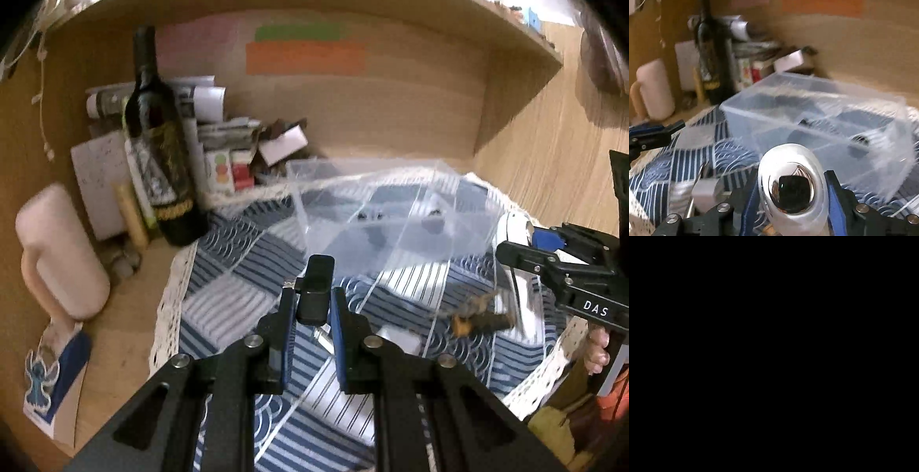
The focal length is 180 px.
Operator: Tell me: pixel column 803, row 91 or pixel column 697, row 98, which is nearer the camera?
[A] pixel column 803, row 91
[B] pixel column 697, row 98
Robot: A
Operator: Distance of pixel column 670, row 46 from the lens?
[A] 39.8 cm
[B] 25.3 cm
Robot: A
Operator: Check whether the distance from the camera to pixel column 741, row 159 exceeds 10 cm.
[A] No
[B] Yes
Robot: B
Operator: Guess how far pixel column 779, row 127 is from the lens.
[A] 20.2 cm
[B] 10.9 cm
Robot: A
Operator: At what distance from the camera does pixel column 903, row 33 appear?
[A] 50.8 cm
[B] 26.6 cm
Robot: B
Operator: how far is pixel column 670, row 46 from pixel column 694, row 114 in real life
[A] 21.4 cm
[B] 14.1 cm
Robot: A
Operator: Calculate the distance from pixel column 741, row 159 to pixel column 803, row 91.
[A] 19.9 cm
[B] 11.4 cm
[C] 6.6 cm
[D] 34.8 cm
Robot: A
